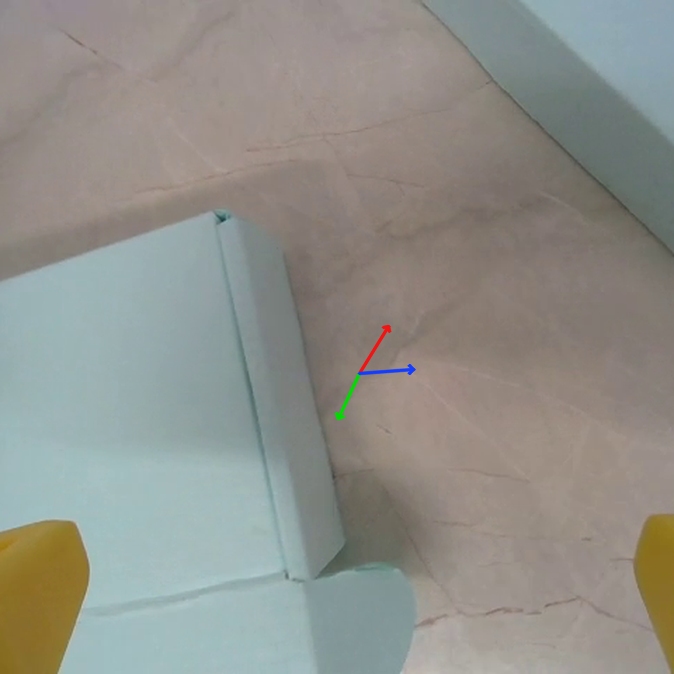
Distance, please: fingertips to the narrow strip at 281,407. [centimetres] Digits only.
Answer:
6.3
